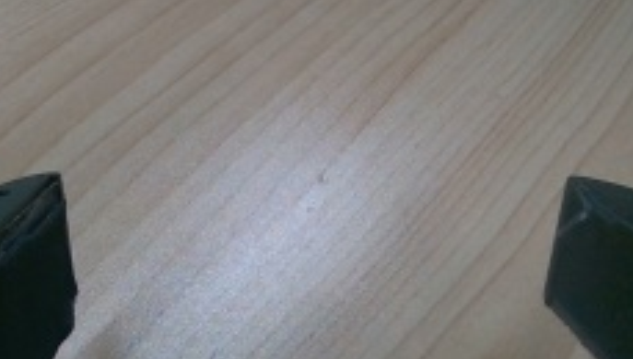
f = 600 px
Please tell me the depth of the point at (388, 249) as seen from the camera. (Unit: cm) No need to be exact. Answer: 14 centimeters
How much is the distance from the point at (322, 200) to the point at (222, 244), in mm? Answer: 26 millimeters
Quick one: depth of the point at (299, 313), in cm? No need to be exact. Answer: 13 centimeters
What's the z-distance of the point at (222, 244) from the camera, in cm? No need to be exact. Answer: 13 centimeters
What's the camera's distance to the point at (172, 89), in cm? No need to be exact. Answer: 15 centimeters
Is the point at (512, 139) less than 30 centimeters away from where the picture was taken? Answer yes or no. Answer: Yes
